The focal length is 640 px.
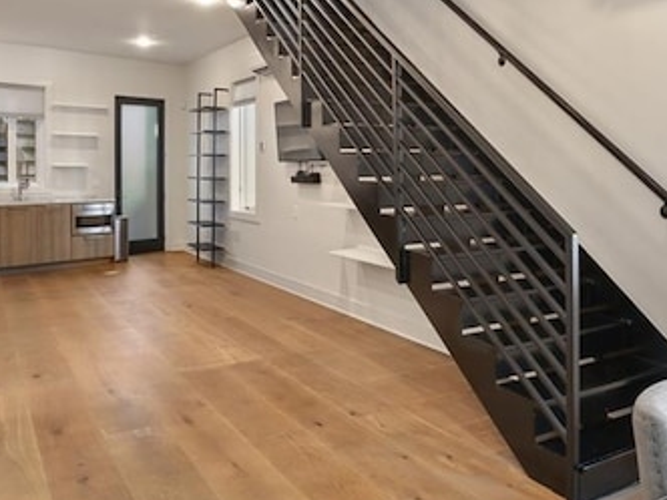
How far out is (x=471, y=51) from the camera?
4.14m

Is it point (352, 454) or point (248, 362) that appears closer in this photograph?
point (352, 454)

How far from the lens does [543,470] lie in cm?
265

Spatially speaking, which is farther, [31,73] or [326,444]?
[31,73]

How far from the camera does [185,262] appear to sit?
882cm

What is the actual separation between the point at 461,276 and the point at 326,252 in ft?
9.46

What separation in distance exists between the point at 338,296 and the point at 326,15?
2.57m

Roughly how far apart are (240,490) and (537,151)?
7.91ft

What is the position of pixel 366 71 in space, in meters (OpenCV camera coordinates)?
(0.23, -1.18, 4.11)

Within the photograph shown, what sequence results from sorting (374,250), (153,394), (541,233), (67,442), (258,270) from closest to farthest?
(541,233) < (67,442) < (153,394) < (374,250) < (258,270)

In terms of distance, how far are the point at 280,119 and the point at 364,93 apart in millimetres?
2531

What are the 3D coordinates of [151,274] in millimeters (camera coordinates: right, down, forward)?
(-2133, 254, 7930)

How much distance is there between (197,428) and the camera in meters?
3.36

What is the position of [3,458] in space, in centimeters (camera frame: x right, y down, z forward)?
(-145, 91, 310)

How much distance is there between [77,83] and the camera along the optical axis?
29.0 ft

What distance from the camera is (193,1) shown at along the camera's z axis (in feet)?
19.7

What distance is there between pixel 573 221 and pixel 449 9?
1.81 m

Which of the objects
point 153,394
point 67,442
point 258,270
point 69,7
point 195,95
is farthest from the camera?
point 195,95

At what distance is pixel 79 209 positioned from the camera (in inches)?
332

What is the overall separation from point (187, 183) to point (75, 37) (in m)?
2.71

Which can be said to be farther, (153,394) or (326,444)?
(153,394)

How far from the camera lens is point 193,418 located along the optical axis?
11.4 feet

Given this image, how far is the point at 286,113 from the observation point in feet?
20.8
